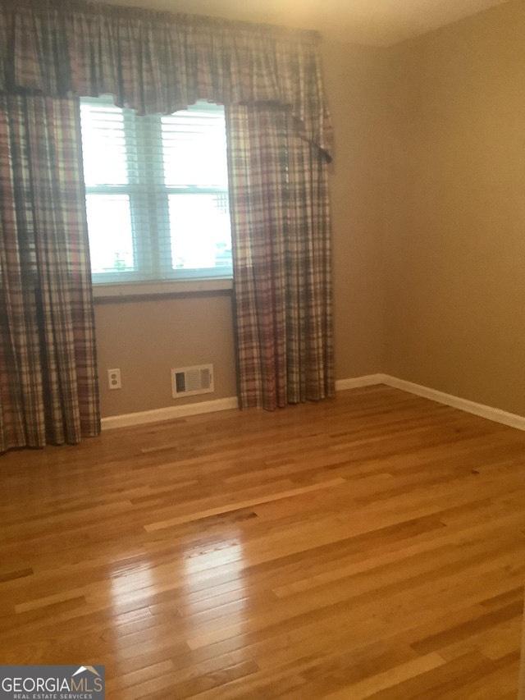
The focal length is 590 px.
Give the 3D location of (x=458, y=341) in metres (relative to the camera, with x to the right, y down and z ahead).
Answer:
(1.24, -0.05, 3.74)

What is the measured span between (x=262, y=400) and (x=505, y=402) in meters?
1.49

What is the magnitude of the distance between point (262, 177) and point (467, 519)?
2.29 metres

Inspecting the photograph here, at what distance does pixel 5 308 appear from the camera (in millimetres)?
3104

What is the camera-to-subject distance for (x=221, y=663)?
5.34 ft

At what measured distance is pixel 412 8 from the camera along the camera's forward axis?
3.28m

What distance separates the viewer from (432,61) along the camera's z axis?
145 inches

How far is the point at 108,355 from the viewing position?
351 centimetres

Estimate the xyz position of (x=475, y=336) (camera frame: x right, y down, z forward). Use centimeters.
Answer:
(130, -8, 360)

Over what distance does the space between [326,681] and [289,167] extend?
2936 millimetres

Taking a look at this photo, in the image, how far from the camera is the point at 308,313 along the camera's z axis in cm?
394

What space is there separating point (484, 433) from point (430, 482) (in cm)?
78

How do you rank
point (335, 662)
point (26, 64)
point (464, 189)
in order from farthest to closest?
point (464, 189), point (26, 64), point (335, 662)

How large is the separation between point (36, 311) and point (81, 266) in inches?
13.5

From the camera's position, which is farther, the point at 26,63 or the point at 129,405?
the point at 129,405

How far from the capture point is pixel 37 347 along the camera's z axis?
3199 millimetres

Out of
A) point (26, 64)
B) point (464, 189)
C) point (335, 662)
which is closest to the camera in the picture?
point (335, 662)

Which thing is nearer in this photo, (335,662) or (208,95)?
(335,662)

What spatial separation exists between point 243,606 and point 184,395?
2.03m

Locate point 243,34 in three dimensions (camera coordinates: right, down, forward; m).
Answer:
(-0.11, -1.83, 3.43)

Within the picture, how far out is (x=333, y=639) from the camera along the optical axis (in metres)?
1.71

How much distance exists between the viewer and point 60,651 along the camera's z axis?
5.52ft

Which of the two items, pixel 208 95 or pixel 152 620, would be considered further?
pixel 208 95
